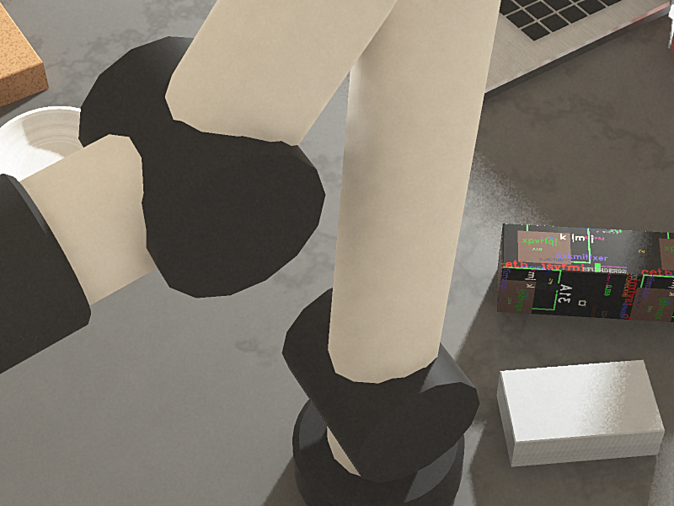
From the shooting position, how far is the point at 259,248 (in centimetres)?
53.6

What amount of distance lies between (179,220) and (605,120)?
1.777 feet

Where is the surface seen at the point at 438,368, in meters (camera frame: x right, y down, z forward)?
(0.052, 0.060, 0.666)

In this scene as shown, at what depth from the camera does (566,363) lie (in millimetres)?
821

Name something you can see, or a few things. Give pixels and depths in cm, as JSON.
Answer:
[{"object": "block", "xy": [579, 413], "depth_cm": 76.3}]

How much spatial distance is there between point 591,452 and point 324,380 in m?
0.186

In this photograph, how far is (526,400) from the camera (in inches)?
30.32

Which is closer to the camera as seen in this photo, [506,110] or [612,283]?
[612,283]

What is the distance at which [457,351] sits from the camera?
828 millimetres

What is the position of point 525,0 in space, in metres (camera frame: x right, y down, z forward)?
(0.151, -0.203, 1.041)

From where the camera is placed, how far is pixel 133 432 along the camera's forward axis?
79.2 centimetres

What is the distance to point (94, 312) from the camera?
2.803ft

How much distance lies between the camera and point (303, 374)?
697 millimetres

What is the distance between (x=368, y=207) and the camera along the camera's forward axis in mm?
576

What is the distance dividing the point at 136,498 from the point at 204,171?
0.327m

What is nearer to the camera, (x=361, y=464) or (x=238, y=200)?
(x=238, y=200)

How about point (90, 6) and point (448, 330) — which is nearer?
point (448, 330)

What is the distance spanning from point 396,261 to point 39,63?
1.590 feet
